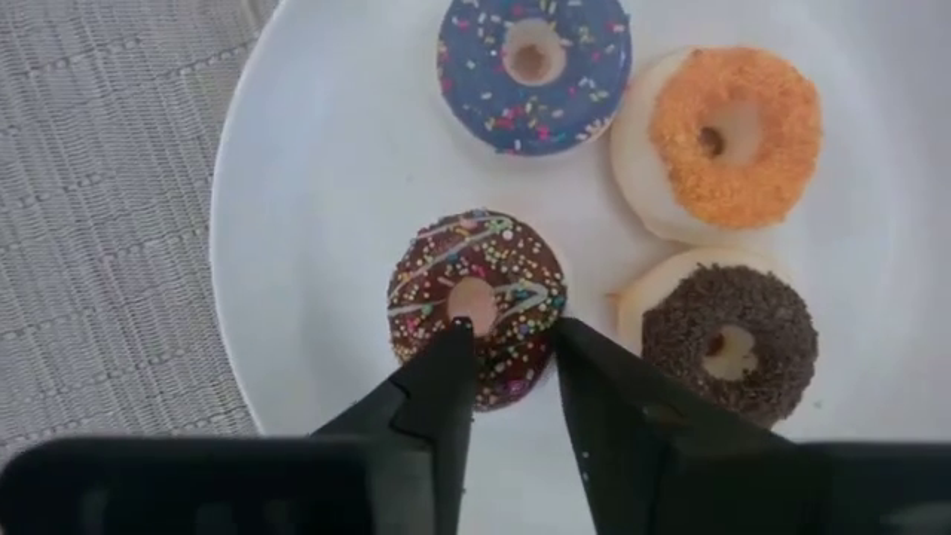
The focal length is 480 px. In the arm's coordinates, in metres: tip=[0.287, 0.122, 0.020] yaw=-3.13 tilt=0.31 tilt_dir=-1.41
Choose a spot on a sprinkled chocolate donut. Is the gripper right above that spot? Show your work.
Sprinkled chocolate donut: pixel (476, 303)
Going straight down, the gripper lands at: (520, 349)
Gap right in the image ≈ -0.010 m
Gap up in the image ≈ 0.011 m
Image right, in the arm's axes = (cos(yaw), sin(yaw)) = (cos(-3.13), sin(-3.13)) = (-1.000, -0.012)
Image up, in the arm's axes = (-sin(yaw), cos(yaw)) = (0.012, -1.000)
Move = gap right * image right + gap up * image up = -0.010 * (-1.000, -0.012) + 0.011 * (0.012, -1.000) = (0.010, -0.011) m
Goal = tip + move = (0.287, 0.122) + (0.010, -0.011) = (0.297, 0.111) m
Distance to move = sqrt(0.010^2 + (-0.011)^2) = 0.015 m
Lined up (within 0.02 m)? 0.015 < 0.02, so yes
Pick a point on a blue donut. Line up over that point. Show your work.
Blue donut: pixel (534, 61)
Going straight down, the gripper lands at: (520, 349)
Gap right in the image ≈ 0.003 m
Gap up in the image ≈ 0.068 m
Image right, in the arm's axes = (cos(yaw), sin(yaw)) = (cos(-3.13), sin(-3.13)) = (-1.000, -0.012)
Image up, in the arm's axes = (-sin(yaw), cos(yaw)) = (0.012, -1.000)
Move = gap right * image right + gap up * image up = 0.003 * (-1.000, -0.012) + 0.068 * (0.012, -1.000) = (-0.002, -0.068) m
Goal = tip + move = (0.287, 0.122) + (-0.002, -0.068) = (0.285, 0.054) m
Distance to move = sqrt((-0.002)^2 + (-0.068)^2) = 0.068 m
Lined up already (within 0.02 m)? 0.068 >= 0.02, so no
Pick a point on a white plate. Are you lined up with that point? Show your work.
White plate: pixel (299, 223)
Going straight down, the gripper lands at: (520, 349)
Gap right in the image ≈ -0.059 m
Gap up in the image ≈ 0.030 m
Image right, in the arm's axes = (cos(yaw), sin(yaw)) = (cos(-3.13), sin(-3.13)) = (-1.000, -0.012)
Image up, in the arm's axes = (-sin(yaw), cos(yaw)) = (0.012, -1.000)
Move = gap right * image right + gap up * image up = -0.059 * (-1.000, -0.012) + 0.030 * (0.012, -1.000) = (0.059, -0.029) m
Goal = tip + move = (0.287, 0.122) + (0.059, -0.029) = (0.346, 0.093) m
Distance to move = sqrt(0.059^2 + (-0.029)^2) = 0.066 m
Lined up (within 0.02 m)? 0.066 >= 0.02, so no
